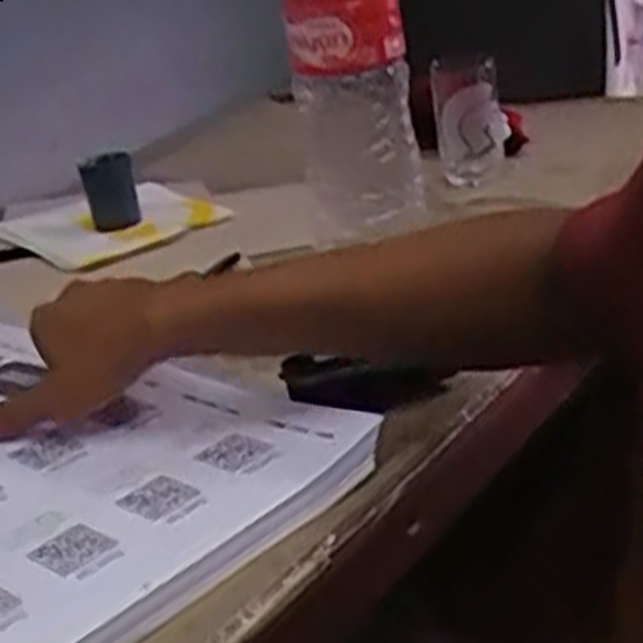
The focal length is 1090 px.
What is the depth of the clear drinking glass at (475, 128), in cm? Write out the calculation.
Edge pixels: (466, 55), (479, 186)
Physical span ≈ 13.3 cm
Apparent span = √((479 - 466)² + (186 - 55)²) = 132 px
Depth = focal length × physical span / apparent span = 1090 × 13.3 / 132 = 109.8 cm
